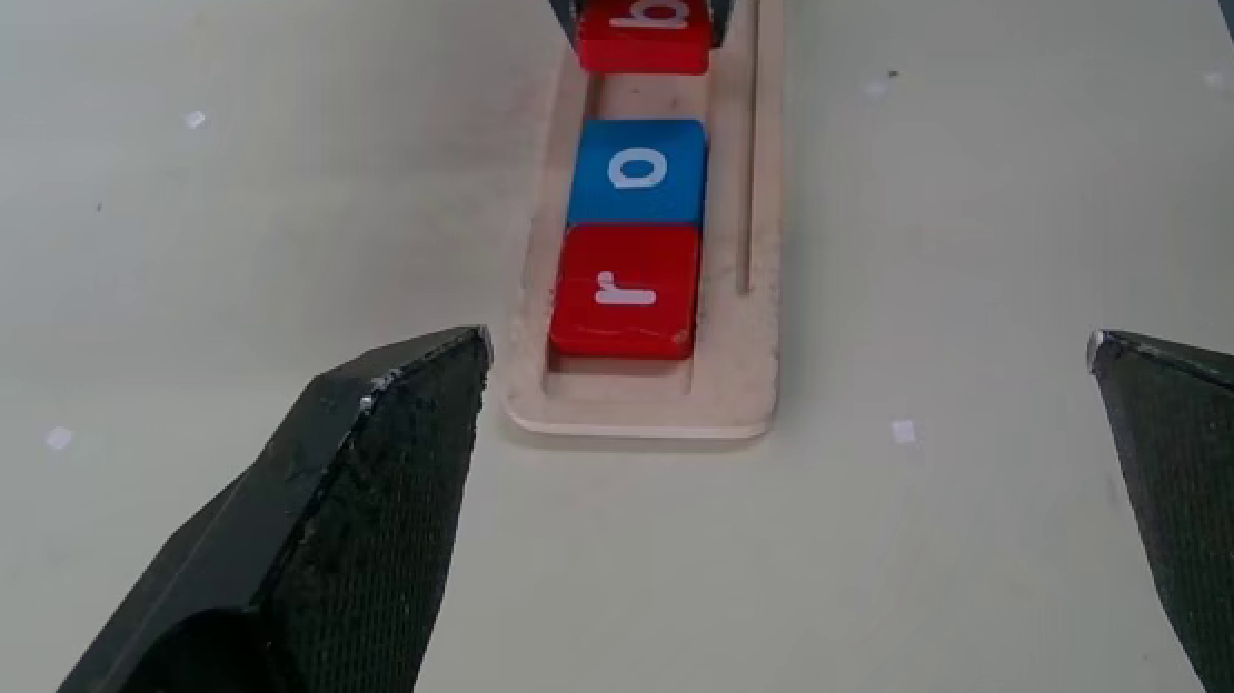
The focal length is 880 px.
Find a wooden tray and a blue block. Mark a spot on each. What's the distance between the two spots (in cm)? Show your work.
Wooden tray: pixel (714, 394), depth ~ 18.2 cm
Blue block: pixel (639, 172), depth ~ 20.5 cm
Offset across the image ~ 5.2 cm
Depth offset = 20.5 - 18.2 = 2.3 cm
Straight-line distance = sqrt(offset across the image**2 + depth offset**2) = sqrt(5.2**2 + 2.3**2) = 5.7 cm
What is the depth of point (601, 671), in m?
0.156
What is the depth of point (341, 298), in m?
0.196
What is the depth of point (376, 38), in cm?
23.7
